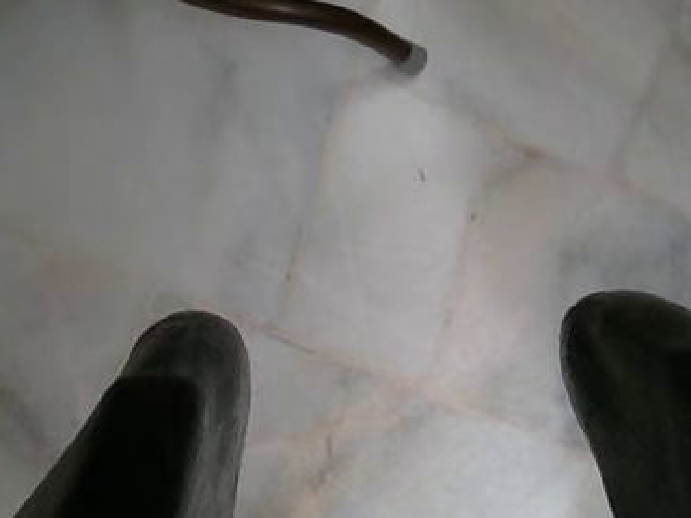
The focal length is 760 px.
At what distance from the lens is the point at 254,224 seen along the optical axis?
0.675m

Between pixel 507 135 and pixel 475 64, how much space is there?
0.077m

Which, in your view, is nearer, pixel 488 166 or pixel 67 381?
pixel 67 381

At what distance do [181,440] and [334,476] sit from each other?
602mm

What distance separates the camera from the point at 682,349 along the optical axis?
80mm

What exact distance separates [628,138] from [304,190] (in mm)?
328

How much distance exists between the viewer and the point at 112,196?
0.658m

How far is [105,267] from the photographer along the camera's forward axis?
0.644 metres

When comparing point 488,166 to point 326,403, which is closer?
point 326,403

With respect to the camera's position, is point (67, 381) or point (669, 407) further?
point (67, 381)

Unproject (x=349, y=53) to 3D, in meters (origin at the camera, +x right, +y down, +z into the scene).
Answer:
(0.003, -0.193, 0.723)

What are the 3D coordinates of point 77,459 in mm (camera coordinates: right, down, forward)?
(-24, 18, 65)

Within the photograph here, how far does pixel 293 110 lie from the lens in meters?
0.702

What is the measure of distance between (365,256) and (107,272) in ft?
0.754

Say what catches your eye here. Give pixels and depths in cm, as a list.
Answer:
- pale marble floor [459, 237]: 70.5 cm

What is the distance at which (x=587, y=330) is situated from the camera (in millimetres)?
98

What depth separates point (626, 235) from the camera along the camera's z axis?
2.412ft

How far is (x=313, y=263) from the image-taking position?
0.677 m
